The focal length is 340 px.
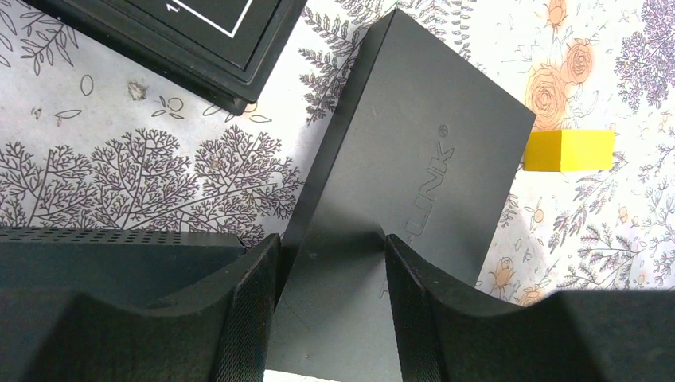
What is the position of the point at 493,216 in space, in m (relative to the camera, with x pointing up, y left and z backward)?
(-0.011, -0.080, -0.178)

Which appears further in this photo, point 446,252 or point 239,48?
point 446,252

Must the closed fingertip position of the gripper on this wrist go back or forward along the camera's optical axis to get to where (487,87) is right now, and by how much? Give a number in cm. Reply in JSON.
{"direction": "forward", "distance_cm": 1.8}

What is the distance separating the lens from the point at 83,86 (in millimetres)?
123

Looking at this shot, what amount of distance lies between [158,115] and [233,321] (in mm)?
94

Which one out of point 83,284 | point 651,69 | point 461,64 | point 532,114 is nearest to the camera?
point 83,284

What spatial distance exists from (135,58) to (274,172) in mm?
67

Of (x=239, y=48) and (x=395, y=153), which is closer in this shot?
(x=239, y=48)

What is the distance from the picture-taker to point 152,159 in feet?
0.440

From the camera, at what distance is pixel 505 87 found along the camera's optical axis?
0.677ft

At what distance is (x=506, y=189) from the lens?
0.180 meters

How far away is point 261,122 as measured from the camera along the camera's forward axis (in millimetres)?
150

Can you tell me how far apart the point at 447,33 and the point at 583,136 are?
0.103 metres

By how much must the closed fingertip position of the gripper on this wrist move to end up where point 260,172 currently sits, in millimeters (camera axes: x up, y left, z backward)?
(29, 33, -2)

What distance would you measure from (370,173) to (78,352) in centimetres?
12.0

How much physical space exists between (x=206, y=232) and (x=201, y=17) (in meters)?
0.082

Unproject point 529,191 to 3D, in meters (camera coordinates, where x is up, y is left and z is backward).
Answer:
(0.002, -0.125, -0.223)

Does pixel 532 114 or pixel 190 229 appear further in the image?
pixel 532 114

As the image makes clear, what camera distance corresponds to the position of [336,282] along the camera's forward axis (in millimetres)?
144

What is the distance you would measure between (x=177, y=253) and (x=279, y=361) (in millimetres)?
60

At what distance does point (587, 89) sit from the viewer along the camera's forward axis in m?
0.237

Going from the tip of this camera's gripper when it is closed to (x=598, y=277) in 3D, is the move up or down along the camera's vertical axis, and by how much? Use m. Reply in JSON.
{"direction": "down", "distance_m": 0.046}

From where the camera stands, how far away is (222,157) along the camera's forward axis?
0.145 metres

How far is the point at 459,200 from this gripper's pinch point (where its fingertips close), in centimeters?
6.5

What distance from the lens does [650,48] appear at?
0.263 meters

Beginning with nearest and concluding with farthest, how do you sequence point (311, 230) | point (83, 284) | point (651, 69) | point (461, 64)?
point (83, 284) → point (311, 230) → point (461, 64) → point (651, 69)

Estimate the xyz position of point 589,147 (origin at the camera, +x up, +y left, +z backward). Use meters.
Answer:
(0.028, -0.152, -0.205)
